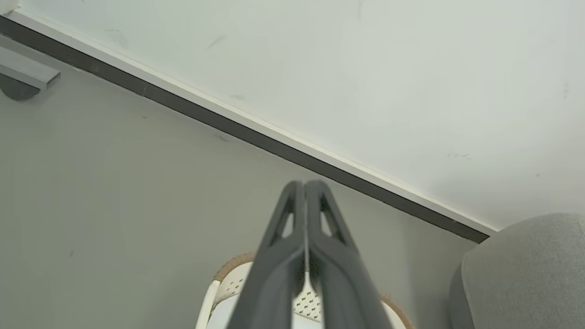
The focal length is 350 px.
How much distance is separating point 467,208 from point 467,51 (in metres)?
0.429

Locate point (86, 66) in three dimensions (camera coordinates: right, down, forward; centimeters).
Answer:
(-43.2, -20.6, 73.3)

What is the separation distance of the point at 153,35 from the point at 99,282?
459 mm

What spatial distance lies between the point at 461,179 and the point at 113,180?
29.28 inches

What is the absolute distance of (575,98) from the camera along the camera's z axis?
661 millimetres

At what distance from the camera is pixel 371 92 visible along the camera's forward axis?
708 mm

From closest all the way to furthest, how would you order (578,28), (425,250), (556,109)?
(578,28)
(556,109)
(425,250)

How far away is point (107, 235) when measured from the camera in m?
0.536

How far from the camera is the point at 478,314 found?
0.596 metres

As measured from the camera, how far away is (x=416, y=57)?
2.137ft

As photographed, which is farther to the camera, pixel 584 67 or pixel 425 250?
pixel 425 250

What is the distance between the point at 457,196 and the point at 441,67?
361 millimetres

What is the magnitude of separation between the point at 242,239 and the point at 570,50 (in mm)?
681

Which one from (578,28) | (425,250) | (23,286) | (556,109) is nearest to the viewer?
(23,286)

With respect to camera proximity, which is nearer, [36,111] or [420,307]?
[36,111]

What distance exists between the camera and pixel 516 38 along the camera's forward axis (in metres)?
0.604

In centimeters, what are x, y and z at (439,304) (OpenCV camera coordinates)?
(31.9, 30.2, 74.7)

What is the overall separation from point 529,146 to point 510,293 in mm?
351

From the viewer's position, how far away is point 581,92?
0.652m

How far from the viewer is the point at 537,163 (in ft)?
2.530

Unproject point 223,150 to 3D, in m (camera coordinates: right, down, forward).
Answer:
(-0.149, -0.030, 0.771)

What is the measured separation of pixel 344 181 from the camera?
0.860 m

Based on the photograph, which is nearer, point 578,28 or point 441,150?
point 578,28
